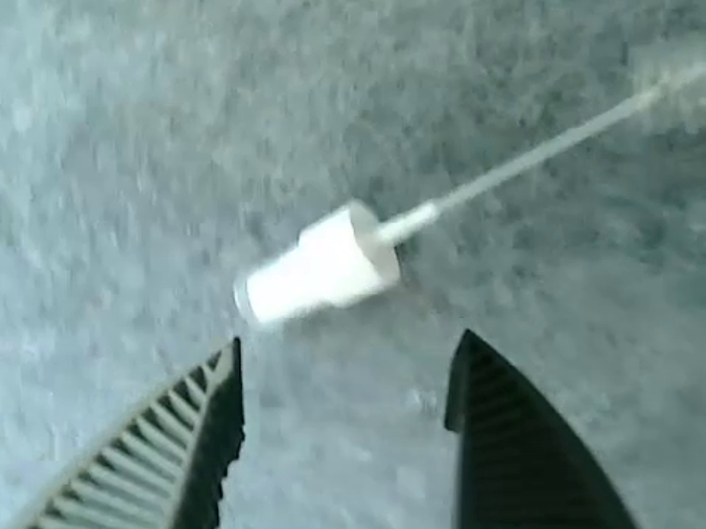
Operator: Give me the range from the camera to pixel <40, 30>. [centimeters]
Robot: Close to 22.2 cm.
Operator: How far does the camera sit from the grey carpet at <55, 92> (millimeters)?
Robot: Its depth is about 221 mm.
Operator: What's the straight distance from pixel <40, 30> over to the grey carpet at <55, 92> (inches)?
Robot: They're about 0.9 in apart.
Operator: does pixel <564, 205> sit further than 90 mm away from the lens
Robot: yes
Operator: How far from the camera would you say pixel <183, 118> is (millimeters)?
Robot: It's about 208 mm away.
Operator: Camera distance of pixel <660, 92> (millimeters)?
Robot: Looks like 172 mm.
